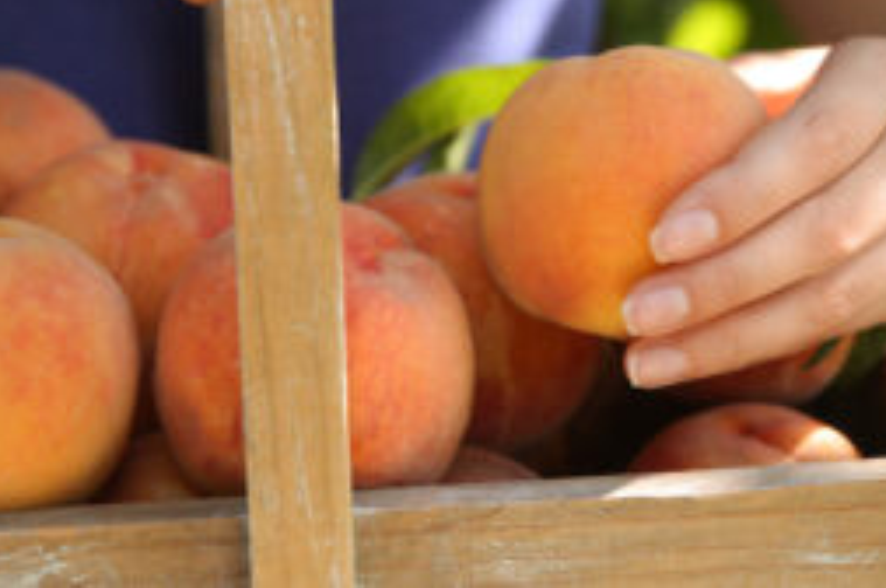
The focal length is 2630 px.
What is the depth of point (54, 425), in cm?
56.5
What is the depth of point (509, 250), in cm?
62.4
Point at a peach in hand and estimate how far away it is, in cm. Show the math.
Pixel: (600, 173)
Opposite edges: (506, 292), (695, 54)
Span in the image = √((695 - 506)² + (292 - 54)²) = 304 px
True span ≈ 7.2 cm
Depth = focal length · true span / span in the image = 2630 · 7.2 / 304 = 62.3 cm
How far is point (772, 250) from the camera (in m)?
0.60
